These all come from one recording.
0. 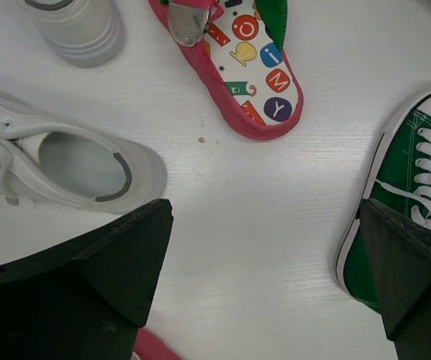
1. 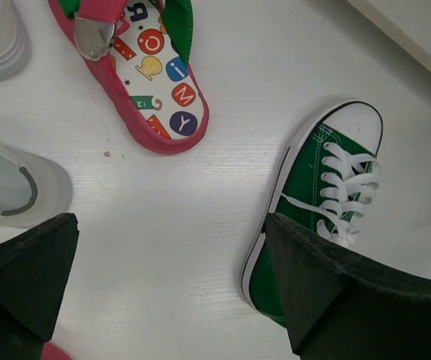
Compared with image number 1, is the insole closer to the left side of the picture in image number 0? no
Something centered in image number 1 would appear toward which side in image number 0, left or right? right
